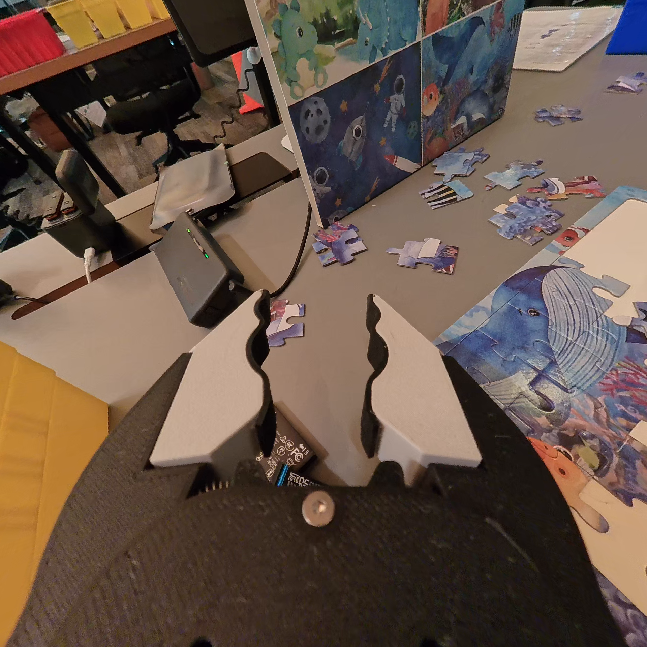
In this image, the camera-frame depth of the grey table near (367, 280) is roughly 24.5 centimetres.
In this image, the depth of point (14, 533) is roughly 12.0 centimetres.
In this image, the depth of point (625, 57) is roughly 38.4 centimetres.
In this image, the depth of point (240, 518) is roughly 4.9 centimetres.
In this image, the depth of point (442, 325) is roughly 20.7 centimetres.
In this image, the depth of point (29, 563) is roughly 12.0 centimetres.
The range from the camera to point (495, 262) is 23.1 centimetres.
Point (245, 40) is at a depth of 20.1 centimetres.
